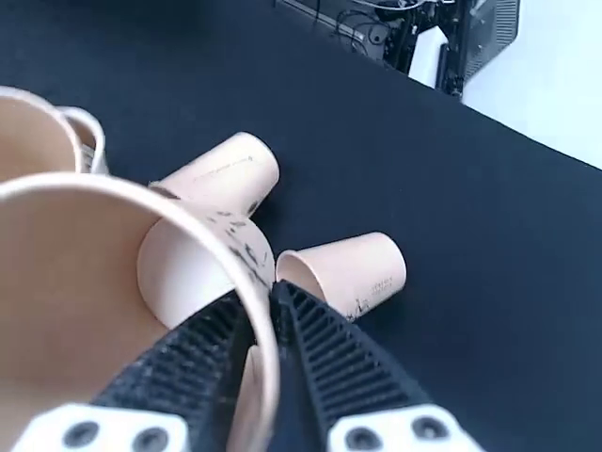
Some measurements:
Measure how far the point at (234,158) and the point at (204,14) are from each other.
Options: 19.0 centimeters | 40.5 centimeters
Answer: 19.0 centimeters
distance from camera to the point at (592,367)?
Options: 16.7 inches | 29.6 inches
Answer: 16.7 inches
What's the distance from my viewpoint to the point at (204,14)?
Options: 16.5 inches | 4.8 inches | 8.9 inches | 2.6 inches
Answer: 16.5 inches
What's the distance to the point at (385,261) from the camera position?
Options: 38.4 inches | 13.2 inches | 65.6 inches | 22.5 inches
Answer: 13.2 inches
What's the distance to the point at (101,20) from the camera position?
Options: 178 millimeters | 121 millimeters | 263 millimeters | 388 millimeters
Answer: 388 millimeters
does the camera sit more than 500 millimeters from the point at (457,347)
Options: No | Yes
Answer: No
